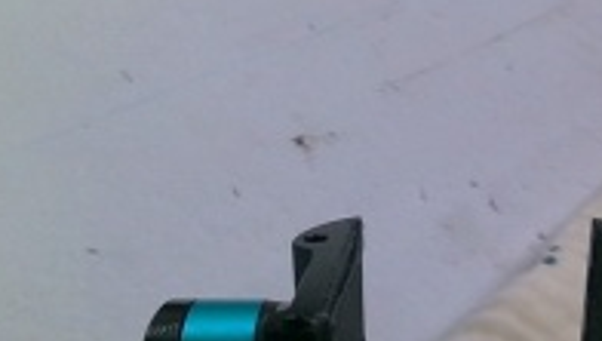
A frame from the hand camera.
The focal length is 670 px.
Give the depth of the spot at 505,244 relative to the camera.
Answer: 0.178 m
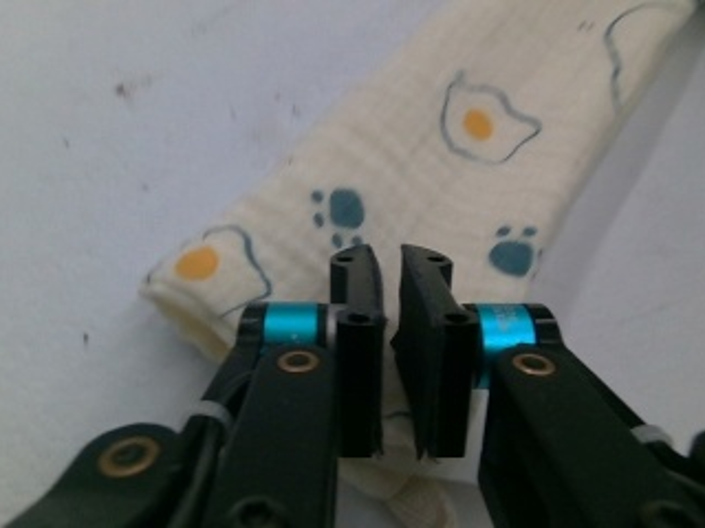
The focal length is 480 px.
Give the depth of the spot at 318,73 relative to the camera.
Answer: 0.172 m
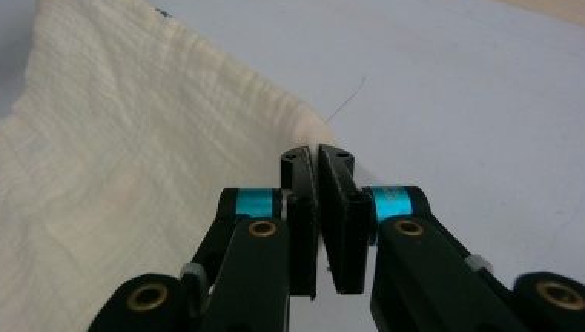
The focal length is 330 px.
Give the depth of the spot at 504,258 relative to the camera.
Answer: 0.156 m
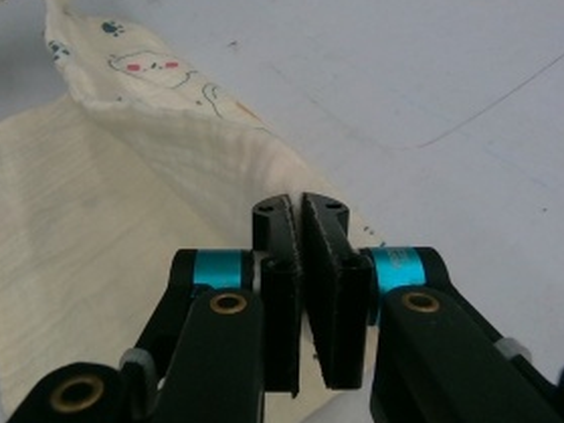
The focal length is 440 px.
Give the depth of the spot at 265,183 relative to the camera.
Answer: 0.162 m
